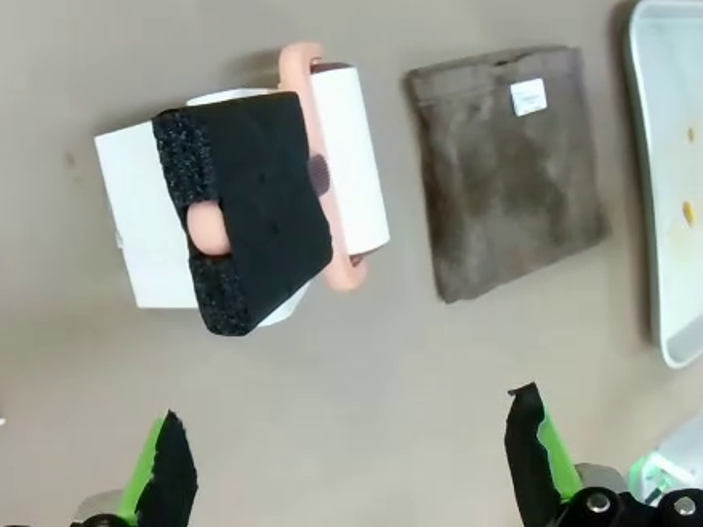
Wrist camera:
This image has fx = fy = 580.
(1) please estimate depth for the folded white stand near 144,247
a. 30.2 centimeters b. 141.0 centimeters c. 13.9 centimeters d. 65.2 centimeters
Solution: a
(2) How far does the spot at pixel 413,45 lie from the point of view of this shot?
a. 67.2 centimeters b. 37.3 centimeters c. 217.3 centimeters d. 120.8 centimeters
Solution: b
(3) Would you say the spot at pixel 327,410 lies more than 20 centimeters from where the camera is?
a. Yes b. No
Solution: a
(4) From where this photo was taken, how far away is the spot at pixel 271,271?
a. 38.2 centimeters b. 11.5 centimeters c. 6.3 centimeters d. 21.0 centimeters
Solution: d
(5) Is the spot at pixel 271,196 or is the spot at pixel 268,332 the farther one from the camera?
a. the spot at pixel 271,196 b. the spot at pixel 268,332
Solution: b
